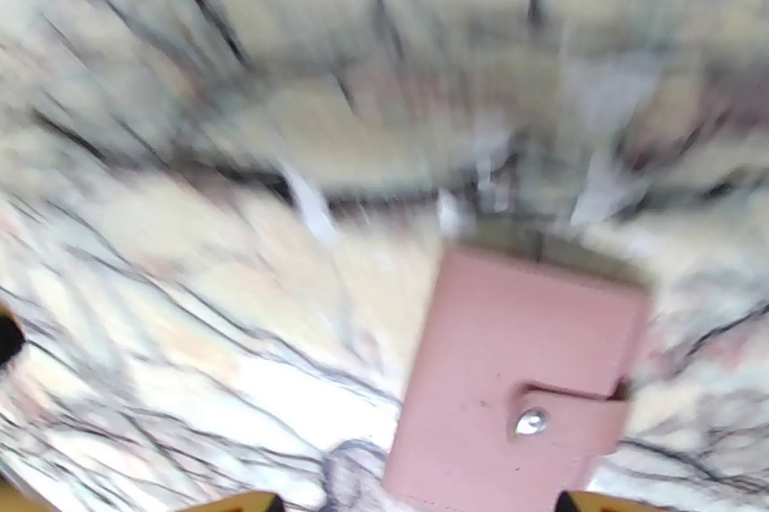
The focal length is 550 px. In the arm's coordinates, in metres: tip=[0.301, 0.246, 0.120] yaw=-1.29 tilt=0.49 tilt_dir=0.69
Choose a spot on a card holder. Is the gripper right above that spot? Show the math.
Card holder: pixel (477, 382)
Going straight down, the gripper lands at: (496, 333)
Offset right in the picture ≈ -0.007 m
Offset up in the picture ≈ -0.019 m
Picture right, in the arm's axes = (cos(yaw), sin(yaw)) = (cos(-1.29), sin(-1.29)) = (0.277, -0.961)
Picture up, in the arm's axes = (-sin(yaw), cos(yaw)) = (0.961, 0.277)
Move = offset right * picture right + offset up * picture up = -0.007 * (0.277, -0.961) + (-0.019) * (0.961, 0.277) = (-0.020, 0.001) m
Target = tip + move = (0.301, 0.246) + (-0.020, 0.001) = (0.281, 0.247) m
Length of the move = sqrt((-0.020)^2 + 0.001^2) = 0.02002 m
Lined up (within 0.02 m)? 0.02002 >= 0.02, so no
